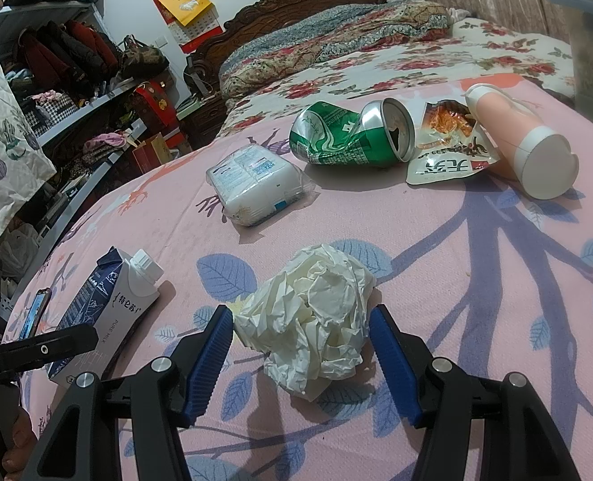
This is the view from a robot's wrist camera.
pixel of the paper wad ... (310,316)
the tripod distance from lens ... not visible
